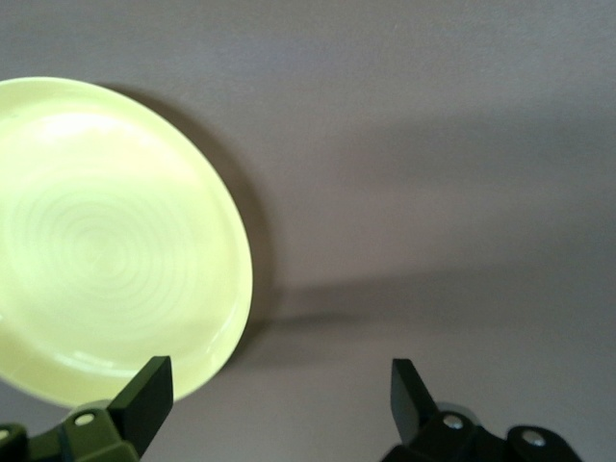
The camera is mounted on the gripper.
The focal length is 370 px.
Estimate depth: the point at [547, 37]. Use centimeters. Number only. 16.5
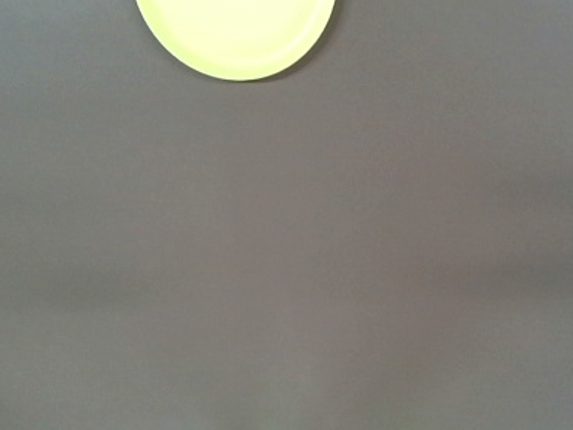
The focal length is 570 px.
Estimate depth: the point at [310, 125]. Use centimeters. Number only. 57.6
